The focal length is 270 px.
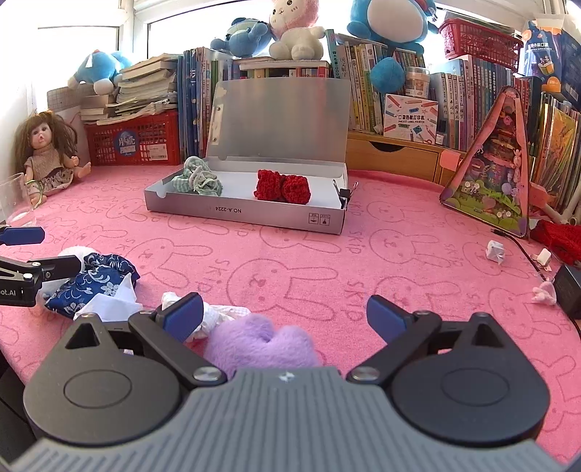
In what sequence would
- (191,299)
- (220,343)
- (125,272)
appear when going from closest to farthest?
(191,299) → (220,343) → (125,272)

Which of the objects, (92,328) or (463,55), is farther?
(463,55)

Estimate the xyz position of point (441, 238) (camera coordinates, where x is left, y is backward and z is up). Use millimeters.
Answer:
(-215, -337, -11)

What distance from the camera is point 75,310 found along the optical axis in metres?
0.149

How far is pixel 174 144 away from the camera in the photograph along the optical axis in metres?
0.613

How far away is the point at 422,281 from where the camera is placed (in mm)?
258

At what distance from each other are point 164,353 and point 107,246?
0.309 meters

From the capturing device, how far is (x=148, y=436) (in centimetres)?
3.4

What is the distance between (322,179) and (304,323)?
350 millimetres

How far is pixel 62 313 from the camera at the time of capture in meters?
0.145

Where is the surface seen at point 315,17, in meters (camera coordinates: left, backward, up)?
(-0.068, -0.508, 0.520)

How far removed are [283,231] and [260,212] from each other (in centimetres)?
3.8

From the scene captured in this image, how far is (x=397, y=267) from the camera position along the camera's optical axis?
0.281 m

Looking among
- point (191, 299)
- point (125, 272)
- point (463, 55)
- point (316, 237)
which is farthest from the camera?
point (463, 55)

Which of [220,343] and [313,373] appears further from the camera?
[220,343]

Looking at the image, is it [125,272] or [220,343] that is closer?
[220,343]

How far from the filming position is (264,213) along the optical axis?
344 millimetres

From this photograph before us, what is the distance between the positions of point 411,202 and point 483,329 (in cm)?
41.4

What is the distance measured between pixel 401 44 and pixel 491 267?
1.723ft

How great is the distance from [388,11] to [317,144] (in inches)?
14.54

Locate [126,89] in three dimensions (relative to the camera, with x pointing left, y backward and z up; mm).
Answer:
(438, -568, 386)

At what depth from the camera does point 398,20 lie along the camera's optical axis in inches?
17.13

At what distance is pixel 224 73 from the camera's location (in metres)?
0.552
